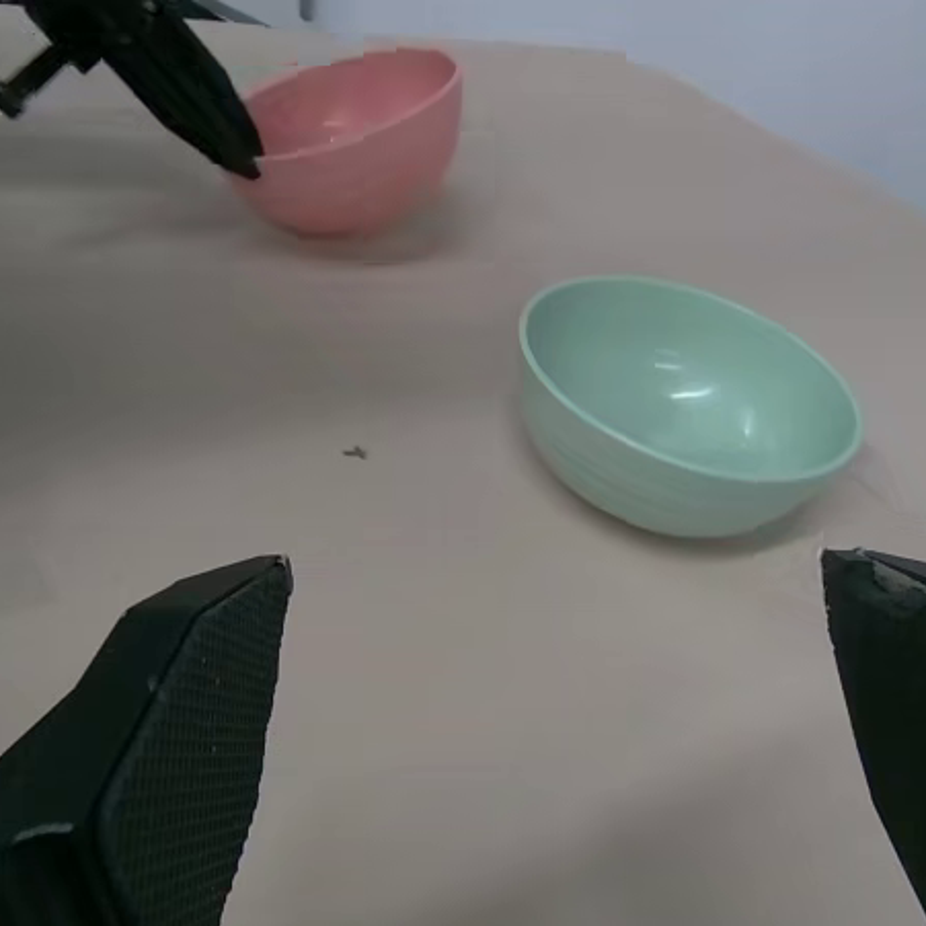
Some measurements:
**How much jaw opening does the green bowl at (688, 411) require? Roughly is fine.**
The green bowl at (688, 411): about 11 centimetres.

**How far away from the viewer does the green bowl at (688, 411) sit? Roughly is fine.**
It's roughly 34 centimetres from the lens.

